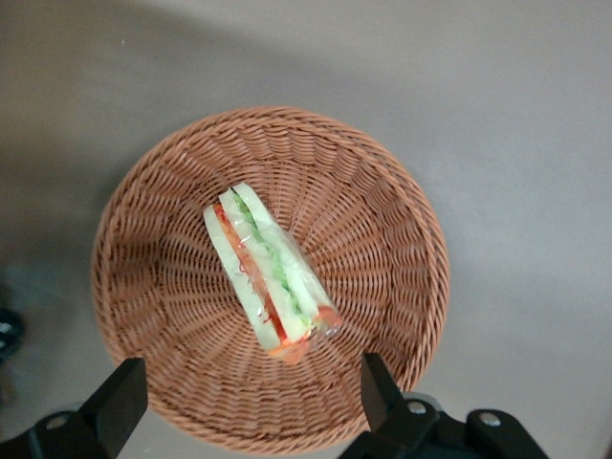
Guess how far the basket at (382, 191) is from the lens.
Answer: 11.9 in.
Which one's further back, the sandwich at (267, 273) or the spot at pixel (151, 97)?
Answer: The spot at pixel (151, 97).
I wonder if the spot at pixel (218, 334) is further away from the camera than the spot at pixel (185, 152). True or false?
Answer: True.
